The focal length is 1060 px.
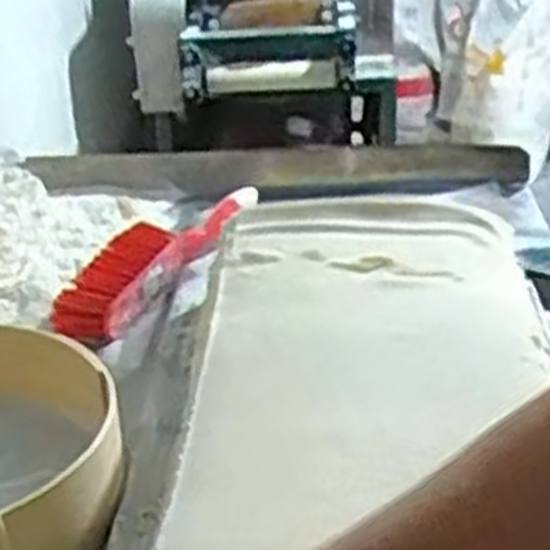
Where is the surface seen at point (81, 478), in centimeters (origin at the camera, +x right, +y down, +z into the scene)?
(-12.8, 13.4, 68.5)

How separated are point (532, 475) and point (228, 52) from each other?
73.25 inches

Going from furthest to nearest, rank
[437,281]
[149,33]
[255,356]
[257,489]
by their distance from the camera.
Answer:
[149,33], [437,281], [255,356], [257,489]

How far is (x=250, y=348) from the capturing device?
29.69 inches

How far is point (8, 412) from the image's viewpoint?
33.98 inches

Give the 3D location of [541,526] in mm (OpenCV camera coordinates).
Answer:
(102, 96, 406)

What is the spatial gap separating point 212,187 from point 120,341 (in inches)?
15.11

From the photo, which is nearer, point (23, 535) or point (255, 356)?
point (23, 535)

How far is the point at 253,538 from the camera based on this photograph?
575 millimetres

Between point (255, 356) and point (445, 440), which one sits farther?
point (255, 356)

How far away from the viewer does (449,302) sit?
809 mm

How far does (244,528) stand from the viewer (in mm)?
580

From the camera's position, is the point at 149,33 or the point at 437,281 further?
the point at 149,33

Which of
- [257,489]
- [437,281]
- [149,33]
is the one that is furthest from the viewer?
[149,33]

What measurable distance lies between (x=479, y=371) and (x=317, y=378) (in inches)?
4.44

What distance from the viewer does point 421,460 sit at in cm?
63.7

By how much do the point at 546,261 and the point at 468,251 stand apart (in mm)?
194

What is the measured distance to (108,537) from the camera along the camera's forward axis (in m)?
0.71

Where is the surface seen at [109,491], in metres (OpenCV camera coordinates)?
(-0.113, 0.149, 0.714)

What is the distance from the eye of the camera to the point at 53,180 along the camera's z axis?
1.27 meters

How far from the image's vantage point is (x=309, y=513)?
1.944ft

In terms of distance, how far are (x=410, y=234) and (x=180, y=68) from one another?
1.42m

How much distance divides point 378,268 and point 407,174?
465 millimetres
